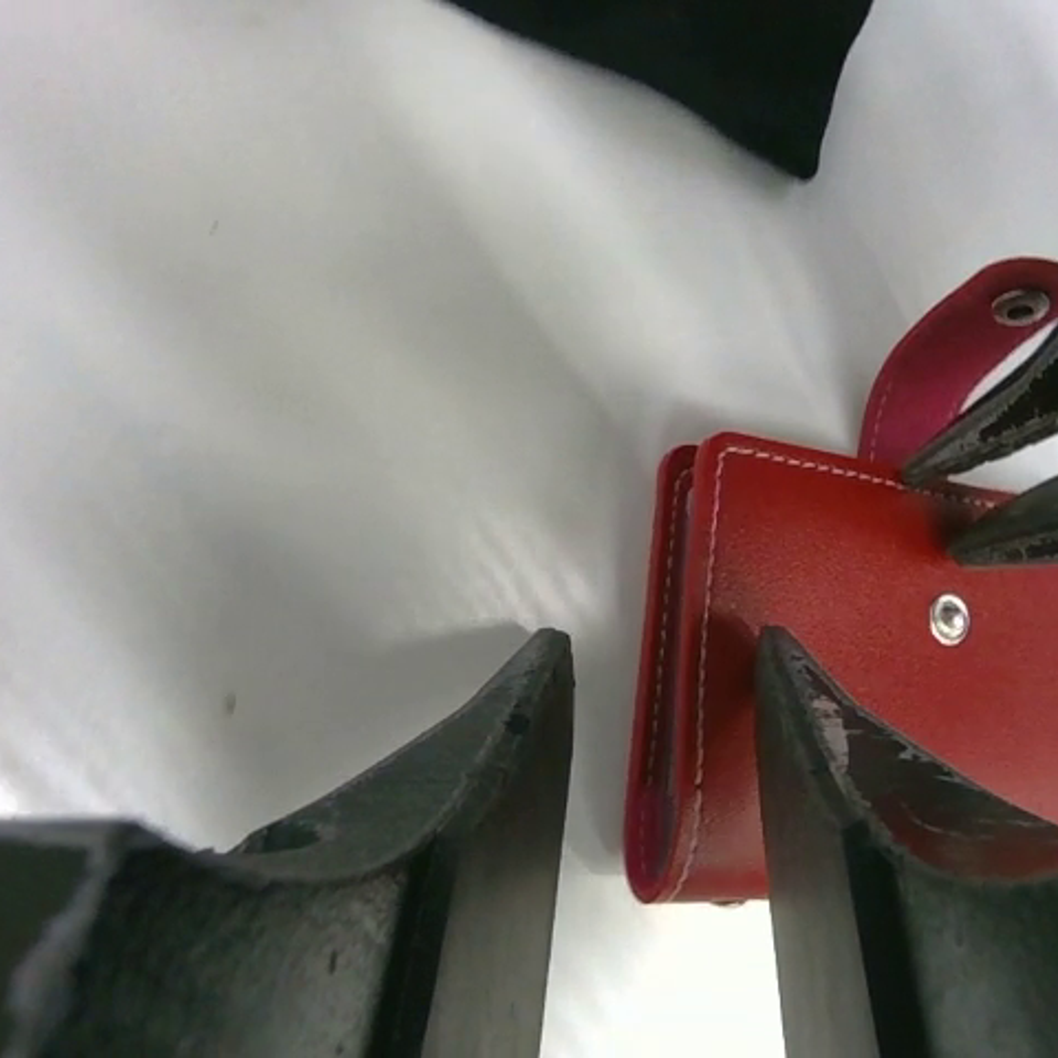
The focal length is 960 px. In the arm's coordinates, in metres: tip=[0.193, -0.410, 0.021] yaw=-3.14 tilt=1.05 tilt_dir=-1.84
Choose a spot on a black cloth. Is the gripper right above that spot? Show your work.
Black cloth: at (746, 56)
Where the gripper would land: (648, 650)
Gap right in the picture ≈ 0.018 m
Gap up in the picture ≈ 0.105 m
Picture right, in the arm's axes = (cos(yaw), sin(yaw)) = (cos(-3.14), sin(-3.14)) = (-1.000, -0.002)
Picture up, in the arm's axes = (-sin(yaw), cos(yaw)) = (0.002, -1.000)
Move = gap right × picture right + gap up × picture up = 0.018 × (-1.000, -0.002) + 0.105 × (0.002, -1.000) = (-0.018, -0.105) m
New position = tip + move = (0.193, -0.410) + (-0.018, -0.105) = (0.175, -0.515) m
Length of the move = √((-0.018)² + (-0.105)²) = 0.107 m
Lined up (within 0.02 m)? 0.107 ≥ 0.02, so no
